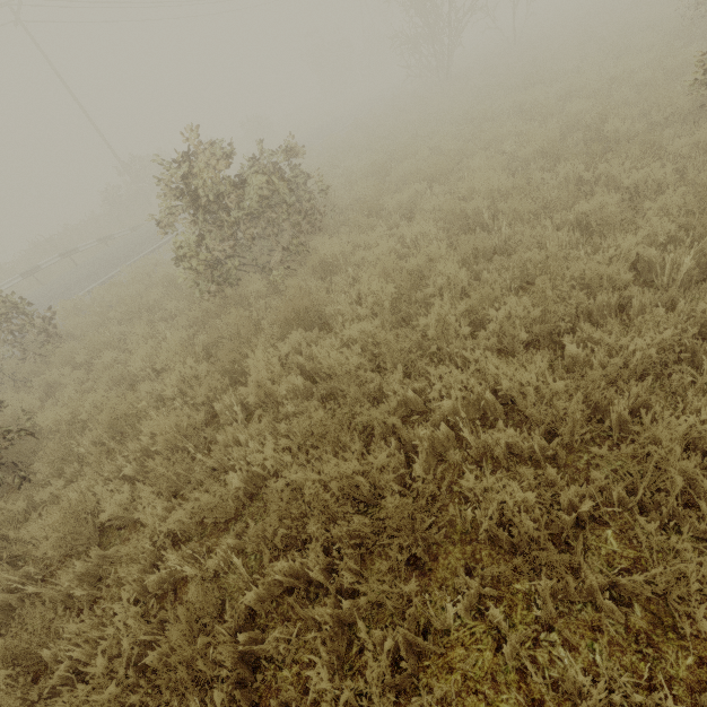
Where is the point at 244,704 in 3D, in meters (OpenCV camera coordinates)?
(-0.66, 2.15, 2.23)

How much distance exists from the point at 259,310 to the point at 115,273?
404 inches

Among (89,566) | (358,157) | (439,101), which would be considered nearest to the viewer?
(89,566)

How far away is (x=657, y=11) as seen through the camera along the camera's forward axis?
12726 mm

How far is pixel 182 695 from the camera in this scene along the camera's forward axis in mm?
2486

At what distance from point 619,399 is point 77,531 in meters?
5.29

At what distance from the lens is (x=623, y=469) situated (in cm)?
266

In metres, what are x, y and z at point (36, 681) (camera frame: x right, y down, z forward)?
(-2.67, 2.77, 3.08)

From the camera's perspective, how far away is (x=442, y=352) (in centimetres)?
401

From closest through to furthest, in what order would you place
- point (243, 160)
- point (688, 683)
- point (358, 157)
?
point (688, 683) < point (358, 157) < point (243, 160)

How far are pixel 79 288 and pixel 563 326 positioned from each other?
16.0 metres

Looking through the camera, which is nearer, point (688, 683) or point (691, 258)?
point (688, 683)

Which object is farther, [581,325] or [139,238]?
[139,238]

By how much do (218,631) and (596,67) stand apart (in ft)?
50.2

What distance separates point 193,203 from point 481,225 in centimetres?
521

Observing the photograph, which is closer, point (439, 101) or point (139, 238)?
point (439, 101)

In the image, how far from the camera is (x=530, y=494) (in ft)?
7.49

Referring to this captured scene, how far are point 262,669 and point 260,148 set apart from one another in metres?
8.63

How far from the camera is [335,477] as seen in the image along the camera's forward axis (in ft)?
10.1

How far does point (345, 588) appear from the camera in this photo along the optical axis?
266 cm

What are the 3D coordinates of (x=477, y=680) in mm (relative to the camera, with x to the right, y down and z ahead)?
(724, 1905, 2109)

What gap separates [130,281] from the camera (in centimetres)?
1023
